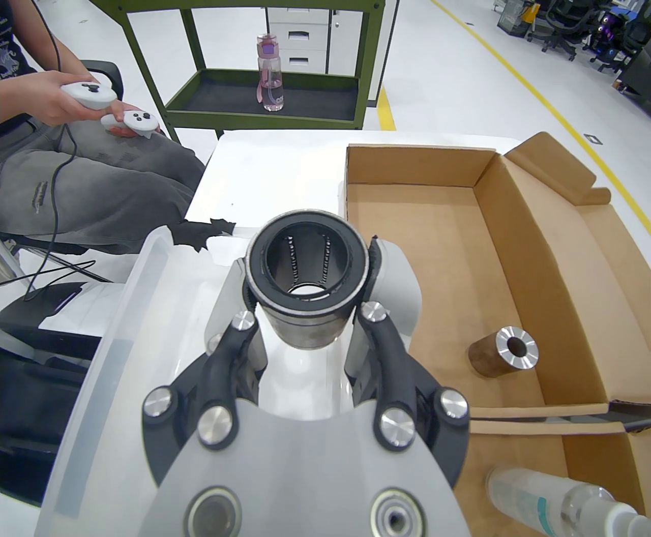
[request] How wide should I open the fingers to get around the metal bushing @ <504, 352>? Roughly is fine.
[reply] About 0.04 m.
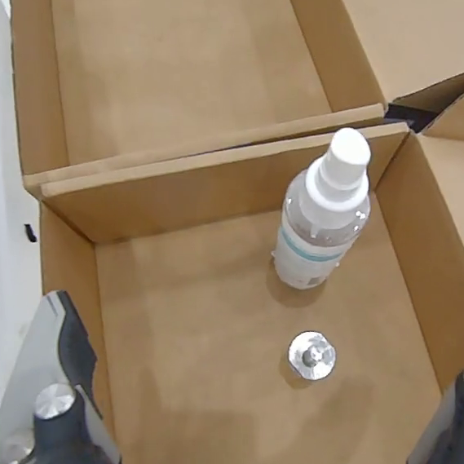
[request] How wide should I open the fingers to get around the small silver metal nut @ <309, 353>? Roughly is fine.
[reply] About 0.03 m.
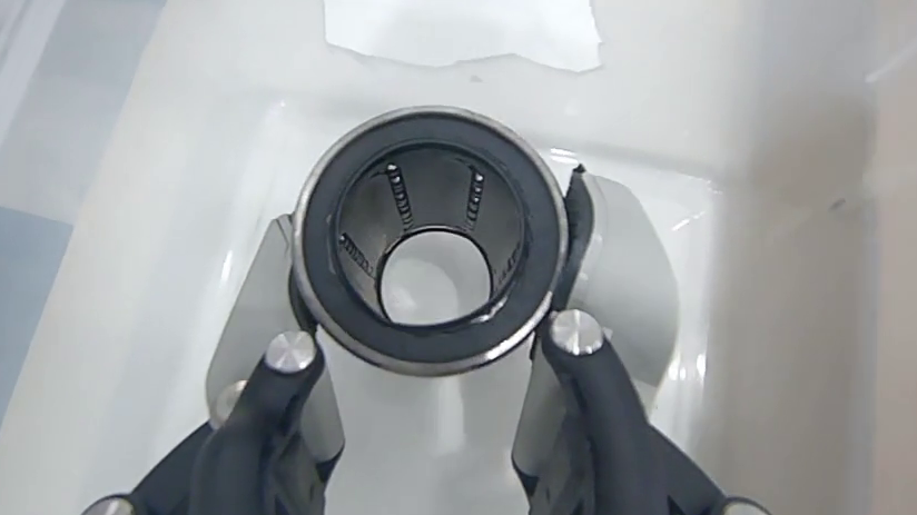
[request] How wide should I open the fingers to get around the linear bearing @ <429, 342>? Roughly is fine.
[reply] About 0.05 m.
